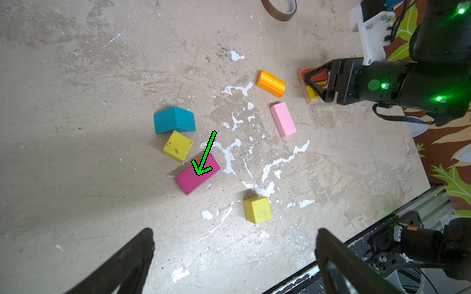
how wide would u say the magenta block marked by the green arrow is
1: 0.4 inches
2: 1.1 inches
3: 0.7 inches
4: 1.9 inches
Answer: 2: 1.1 inches
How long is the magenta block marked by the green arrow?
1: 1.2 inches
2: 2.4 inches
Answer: 2: 2.4 inches
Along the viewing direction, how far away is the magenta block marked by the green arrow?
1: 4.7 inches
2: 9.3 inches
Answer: 2: 9.3 inches
